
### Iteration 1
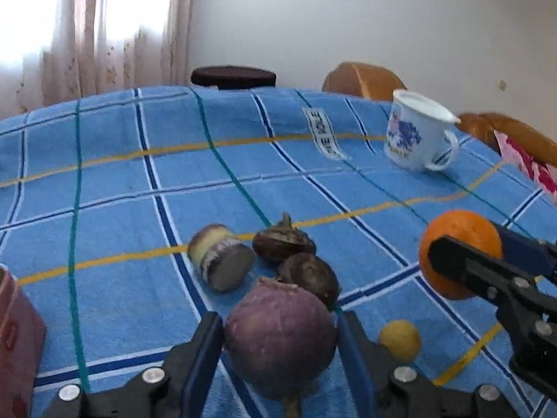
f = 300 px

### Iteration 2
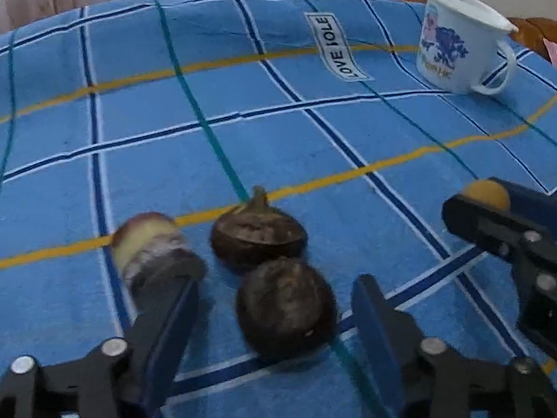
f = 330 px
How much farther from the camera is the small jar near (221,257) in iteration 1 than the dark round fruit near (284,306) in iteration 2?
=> 5.1 cm
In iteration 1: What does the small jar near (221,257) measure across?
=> About 4.2 cm
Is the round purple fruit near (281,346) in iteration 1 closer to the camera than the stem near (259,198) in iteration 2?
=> Yes
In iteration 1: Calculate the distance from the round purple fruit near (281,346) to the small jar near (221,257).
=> About 7.6 cm
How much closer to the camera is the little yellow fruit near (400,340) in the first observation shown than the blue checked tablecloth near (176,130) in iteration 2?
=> 6.7 cm
